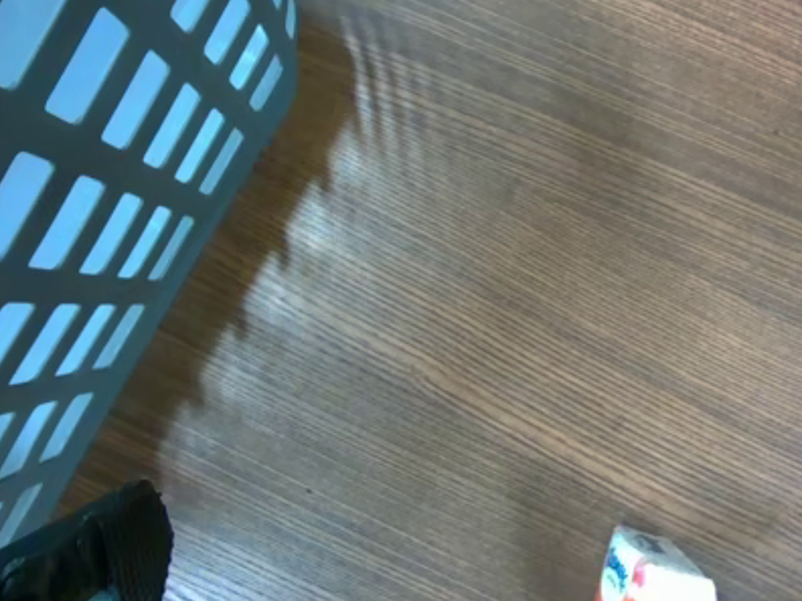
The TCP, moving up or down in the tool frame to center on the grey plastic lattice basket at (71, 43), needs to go 2 in up.
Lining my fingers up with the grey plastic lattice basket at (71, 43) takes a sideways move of 4 in left.
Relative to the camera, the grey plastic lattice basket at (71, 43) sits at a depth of 5 in.
